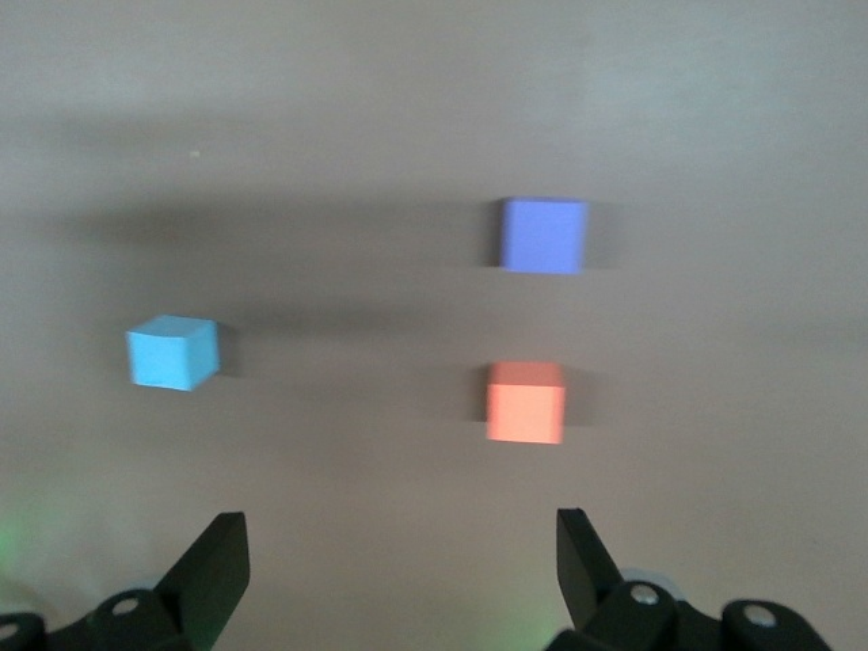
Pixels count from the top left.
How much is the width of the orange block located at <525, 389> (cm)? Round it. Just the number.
7
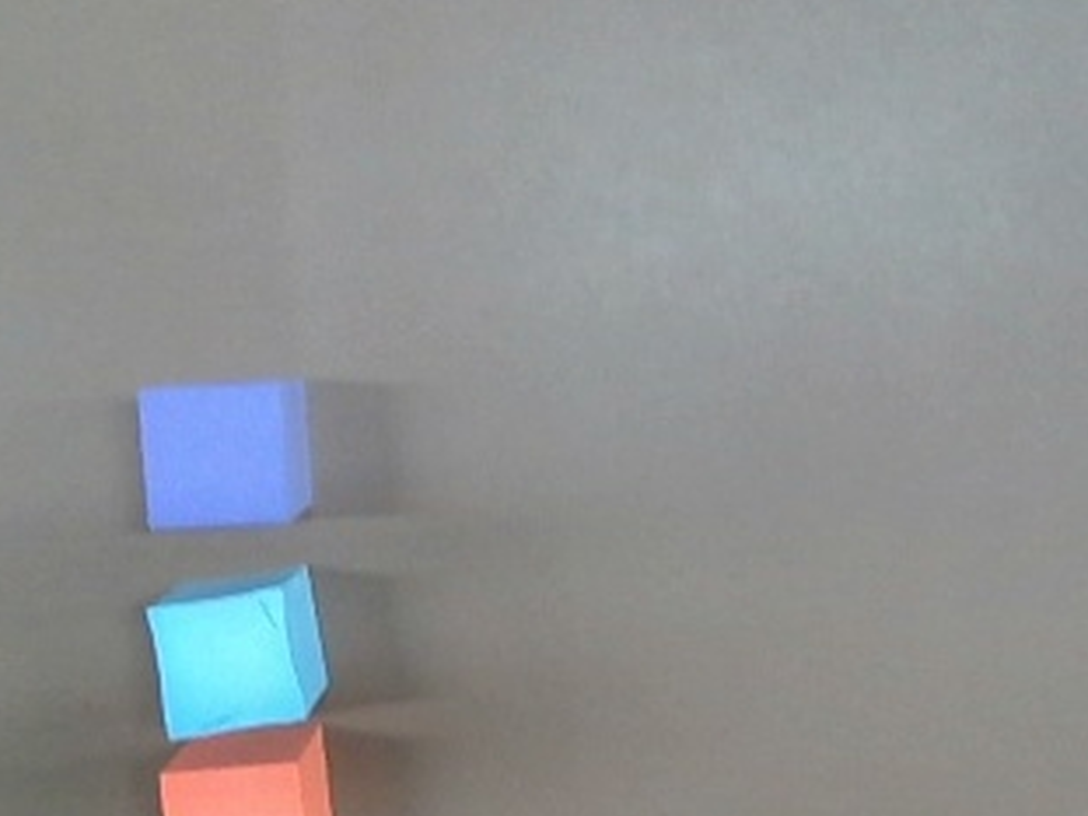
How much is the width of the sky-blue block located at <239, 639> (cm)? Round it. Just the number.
7
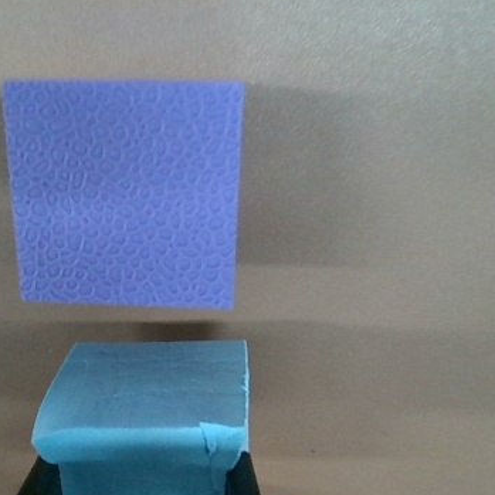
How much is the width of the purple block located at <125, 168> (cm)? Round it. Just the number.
6
